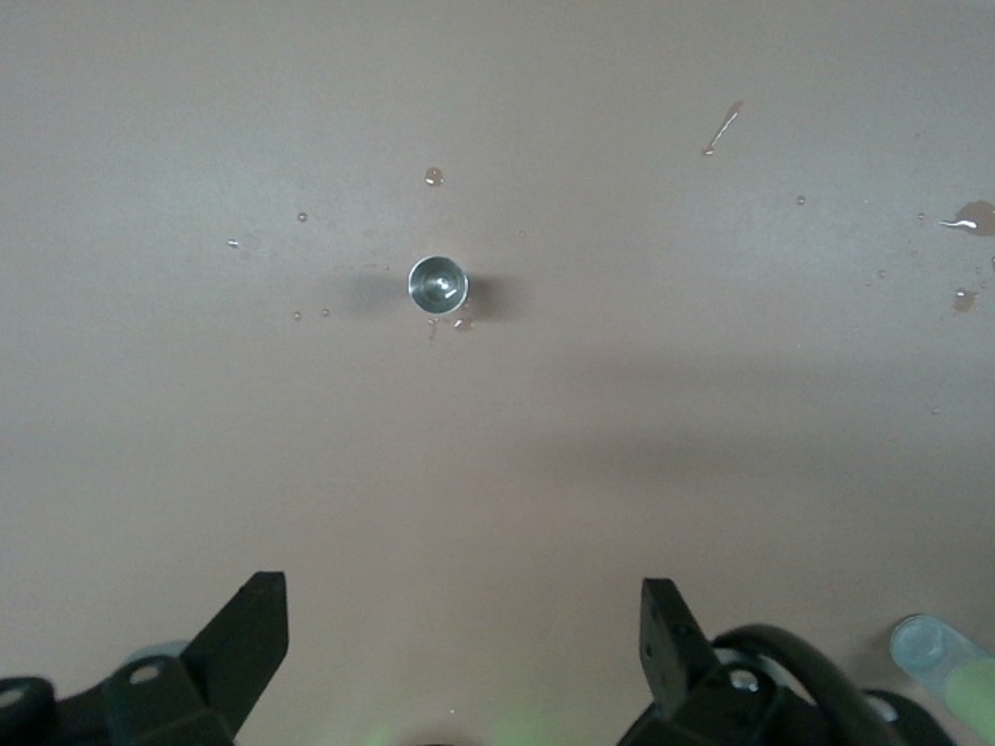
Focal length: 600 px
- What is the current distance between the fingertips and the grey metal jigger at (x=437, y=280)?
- roughly 14.3 inches
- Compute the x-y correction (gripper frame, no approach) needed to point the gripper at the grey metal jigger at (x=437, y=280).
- left by 1.7 inches, up by 4.5 inches
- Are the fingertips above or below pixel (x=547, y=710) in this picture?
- above
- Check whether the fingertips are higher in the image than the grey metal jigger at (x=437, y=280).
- no
